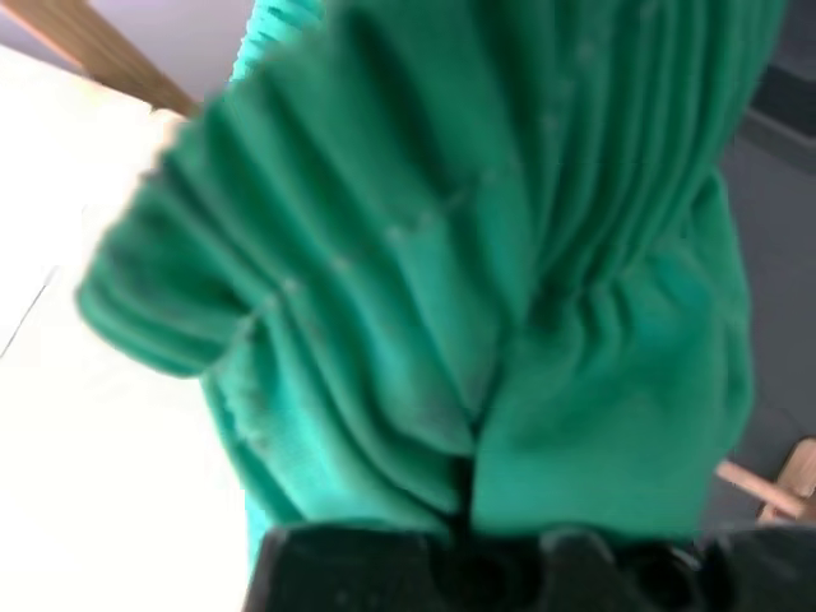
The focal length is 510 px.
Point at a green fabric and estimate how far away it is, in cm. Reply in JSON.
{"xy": [485, 319], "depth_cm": 6.9}
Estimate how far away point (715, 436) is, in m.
0.075
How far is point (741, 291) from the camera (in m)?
0.081
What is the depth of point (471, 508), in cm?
7.1
